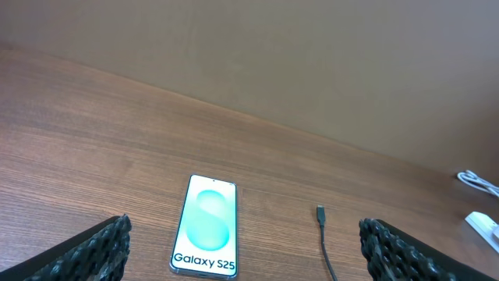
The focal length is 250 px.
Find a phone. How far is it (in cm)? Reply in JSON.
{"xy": [203, 257], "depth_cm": 26.2}
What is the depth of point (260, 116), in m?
0.646
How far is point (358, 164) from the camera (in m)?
0.614
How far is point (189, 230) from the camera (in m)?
0.285
